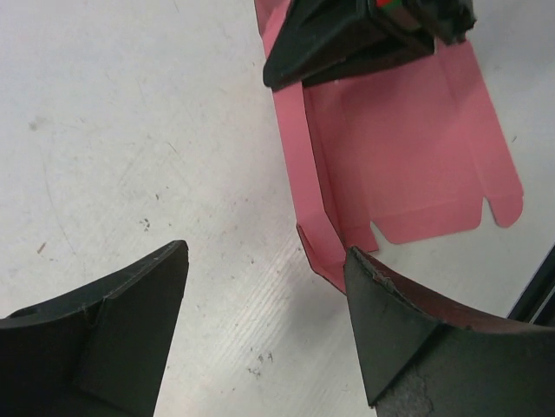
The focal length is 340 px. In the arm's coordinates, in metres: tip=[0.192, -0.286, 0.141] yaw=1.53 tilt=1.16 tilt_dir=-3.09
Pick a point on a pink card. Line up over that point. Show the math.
Pink card: at (400, 148)
Where the gripper would land: (301, 274)
Offset right in the image ≈ 0.077 m
Offset up in the image ≈ 0.092 m
Image right, in the arm's axes = (cos(yaw), sin(yaw)) = (cos(1.53), sin(1.53)) = (0.041, 0.999)
Image up, in the arm's axes = (-sin(yaw), cos(yaw)) = (-0.999, 0.041)
Move = offset right × image right + offset up × image up = 0.077 × (0.041, 0.999) + 0.092 × (-0.999, 0.041) = (-0.089, 0.081) m
Goal = tip + move = (0.192, -0.286) + (-0.089, 0.081) = (0.103, -0.205) m
Length of the move = √((-0.089)² + 0.081²) = 0.120 m
Already lined up (within 0.02 m)? 0.120 ≥ 0.02, so no
